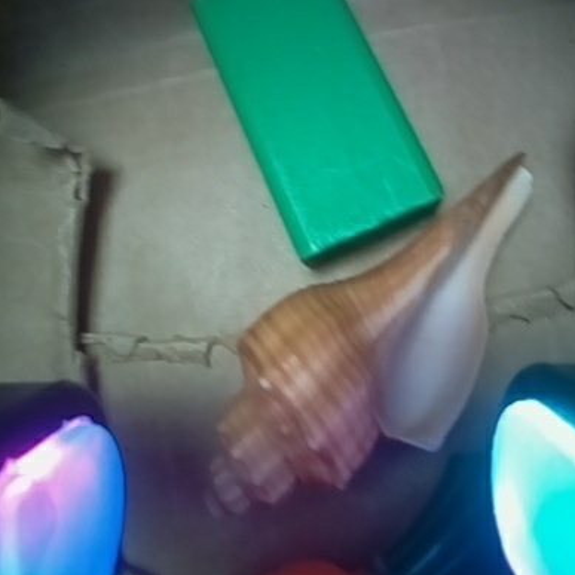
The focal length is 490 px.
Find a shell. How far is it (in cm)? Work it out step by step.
Pixel: (372, 354)
Opposite edges: (336, 282), (437, 447)
Apparent span = sqrt((437 - 336)^2 + (447 - 282)^2) = 193 px
Real span: about 3.1 cm
Distance = focal length * real span / apparent span = 490 * 3.1 / 193 = 7.9 cm
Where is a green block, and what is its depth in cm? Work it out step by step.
Pixel: (348, 173)
Opposite edges: (246, 132), (381, 71)
Apparent span = sqrt((381 - 246)^2 + (132 - 71)^2) = 148 px
Real span: about 2.9 cm
Distance = focal length * real span / apparent span = 490 * 2.9 / 148 = 9.6 cm
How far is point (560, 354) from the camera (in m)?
0.096
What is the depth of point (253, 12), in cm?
9.9
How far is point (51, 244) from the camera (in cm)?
10.8
